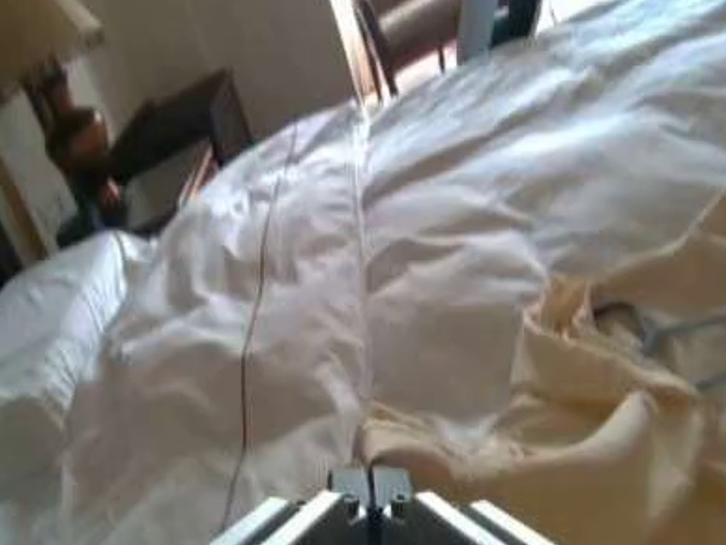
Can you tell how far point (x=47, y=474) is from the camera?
102.7 centimeters.
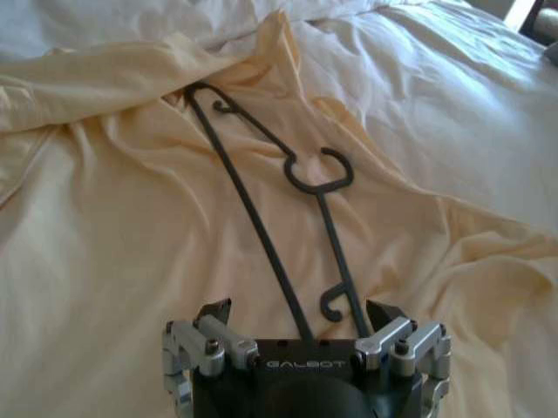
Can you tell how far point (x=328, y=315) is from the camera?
25.0 centimeters.
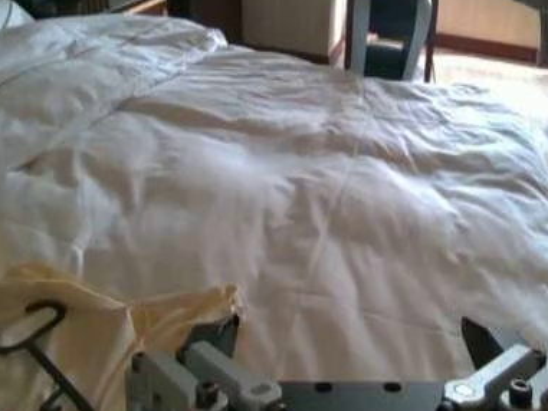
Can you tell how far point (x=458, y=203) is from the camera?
87.1 centimeters.
